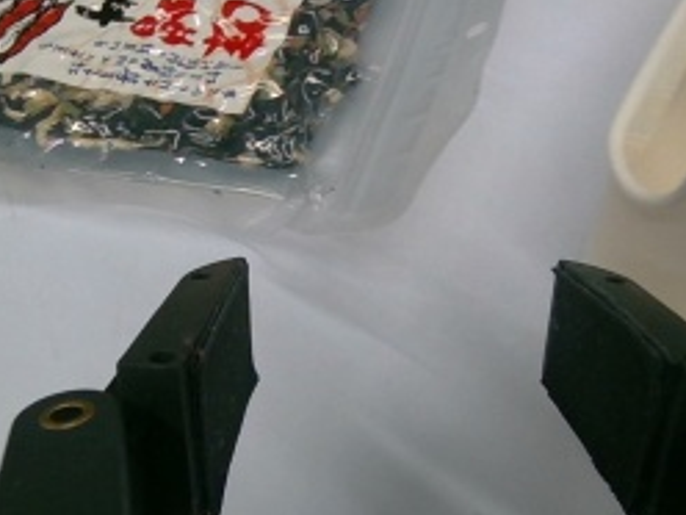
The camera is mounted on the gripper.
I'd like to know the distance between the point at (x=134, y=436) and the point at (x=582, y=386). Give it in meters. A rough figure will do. 0.06 meters
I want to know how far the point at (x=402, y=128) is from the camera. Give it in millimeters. 208 millimeters
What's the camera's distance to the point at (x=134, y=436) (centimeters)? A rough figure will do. 7 centimeters
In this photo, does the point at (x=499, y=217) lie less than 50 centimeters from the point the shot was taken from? yes
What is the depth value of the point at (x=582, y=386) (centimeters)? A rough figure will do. 9 centimeters
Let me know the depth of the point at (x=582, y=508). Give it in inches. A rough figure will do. 5 inches
